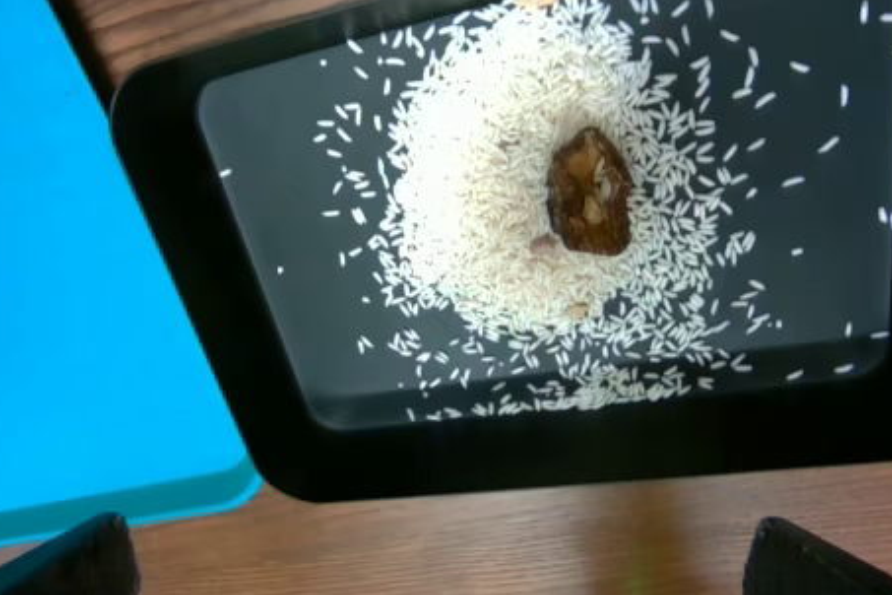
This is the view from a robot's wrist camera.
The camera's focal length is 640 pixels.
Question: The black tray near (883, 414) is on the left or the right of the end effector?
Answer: Right.

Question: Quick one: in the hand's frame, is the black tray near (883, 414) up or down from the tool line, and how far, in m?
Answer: Down: 0.062 m.

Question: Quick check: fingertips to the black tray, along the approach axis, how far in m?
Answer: 0.132 m.

